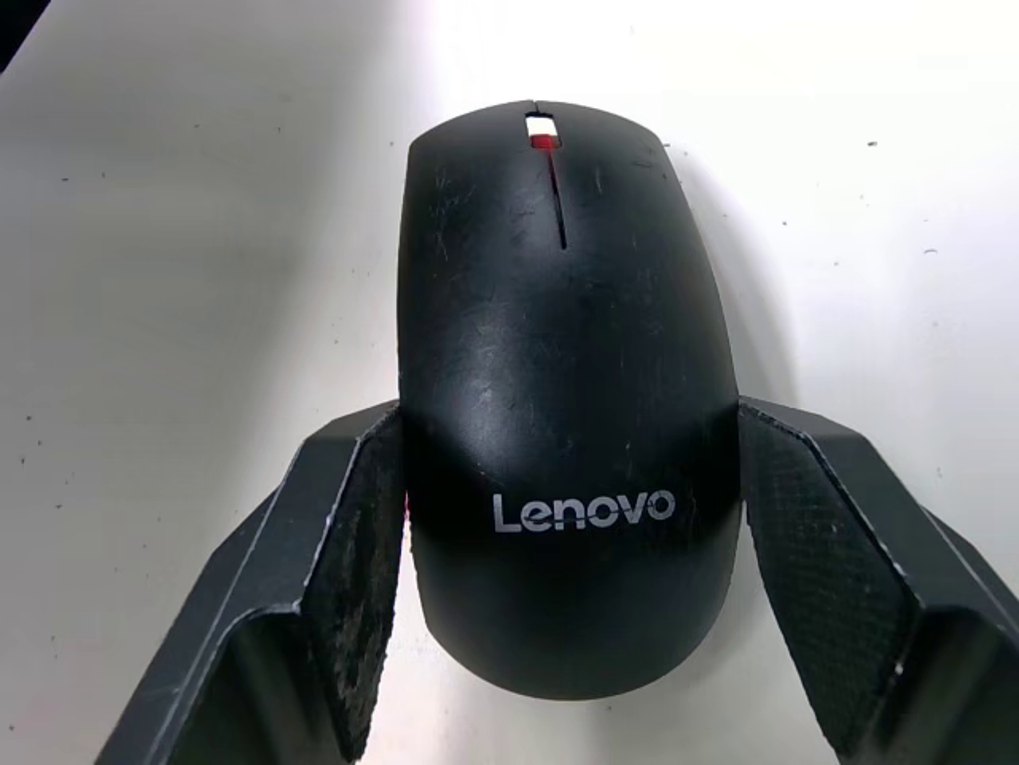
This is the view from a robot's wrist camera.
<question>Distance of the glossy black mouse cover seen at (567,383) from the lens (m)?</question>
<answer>0.088 m</answer>
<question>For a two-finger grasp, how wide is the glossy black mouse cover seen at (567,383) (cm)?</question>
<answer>5.3 cm</answer>
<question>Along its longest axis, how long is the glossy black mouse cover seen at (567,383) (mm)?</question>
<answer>104 mm</answer>
